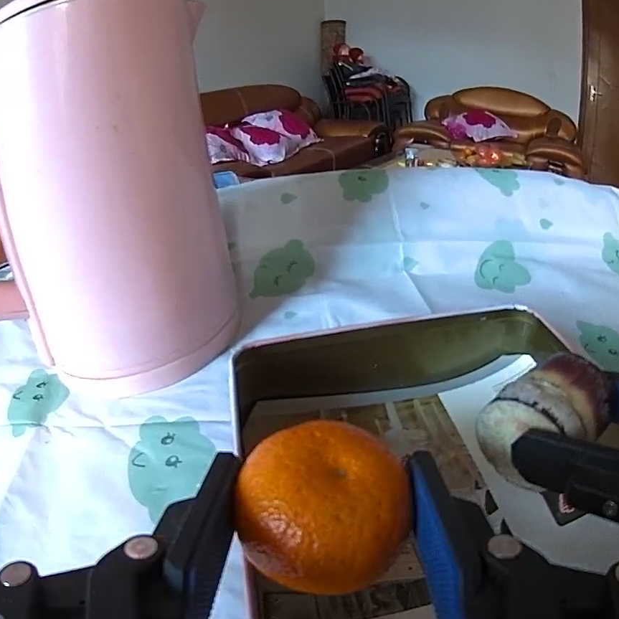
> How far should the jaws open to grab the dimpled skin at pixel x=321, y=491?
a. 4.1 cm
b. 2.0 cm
a.
